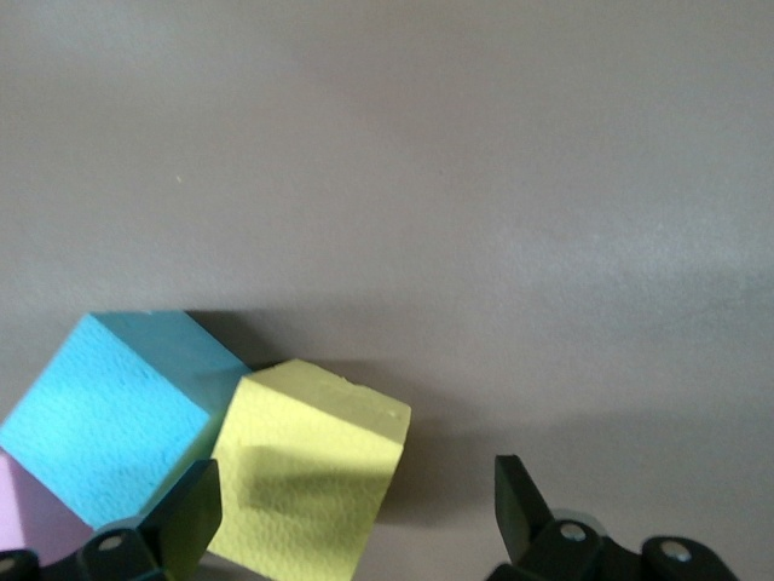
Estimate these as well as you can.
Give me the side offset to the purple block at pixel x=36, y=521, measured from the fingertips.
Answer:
Left by 4.9 inches.
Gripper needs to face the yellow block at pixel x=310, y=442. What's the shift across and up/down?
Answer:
Left by 0.6 inches; up by 0.4 inches.
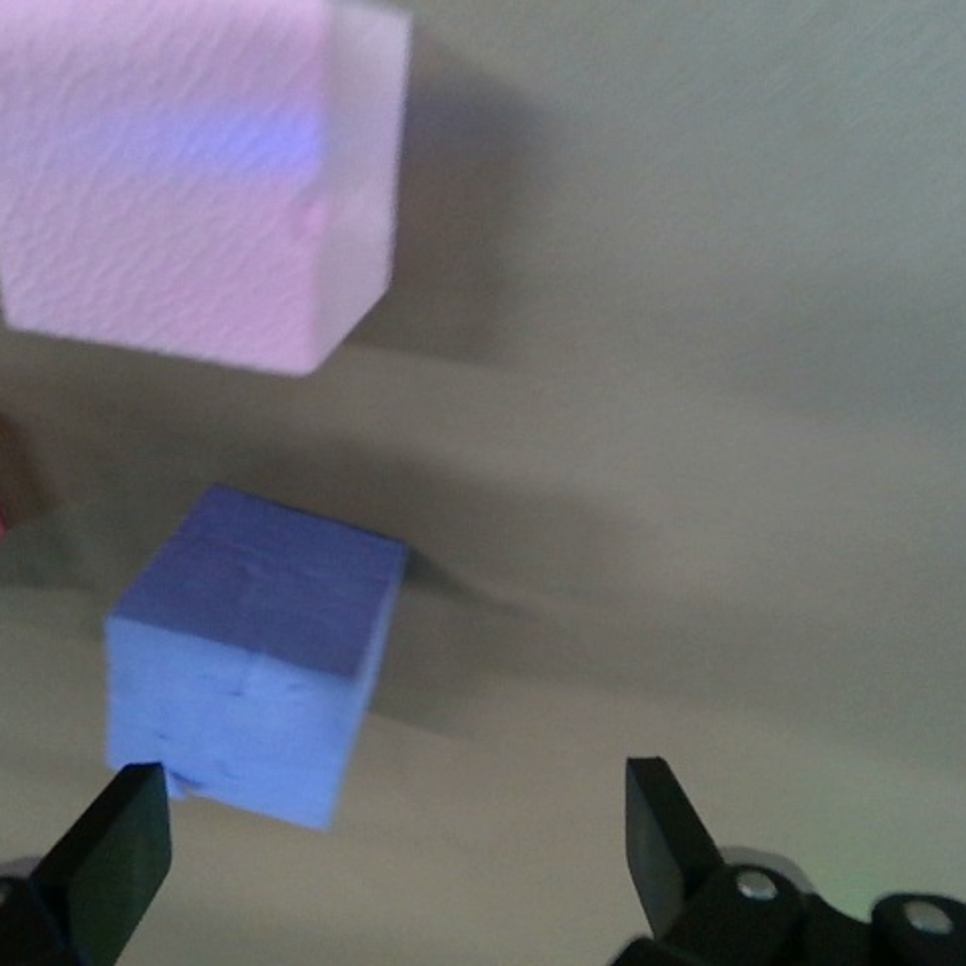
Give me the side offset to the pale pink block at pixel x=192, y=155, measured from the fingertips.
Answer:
Left by 1.2 inches.
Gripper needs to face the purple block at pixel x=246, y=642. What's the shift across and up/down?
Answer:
Left by 1.4 inches; up by 0.9 inches.
